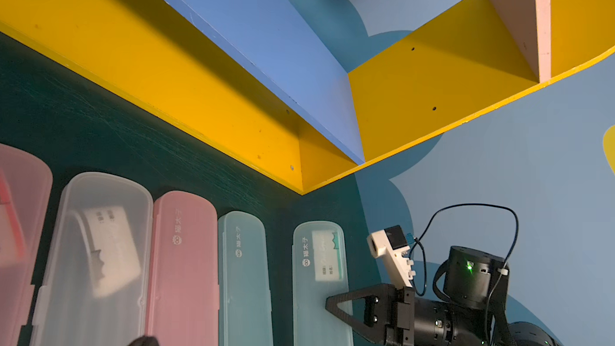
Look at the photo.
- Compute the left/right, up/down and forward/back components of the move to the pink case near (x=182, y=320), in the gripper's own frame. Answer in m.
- It's 0.124 m left, 0.168 m down and 0.139 m forward in the gripper's frame.
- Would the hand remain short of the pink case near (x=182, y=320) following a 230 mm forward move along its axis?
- No
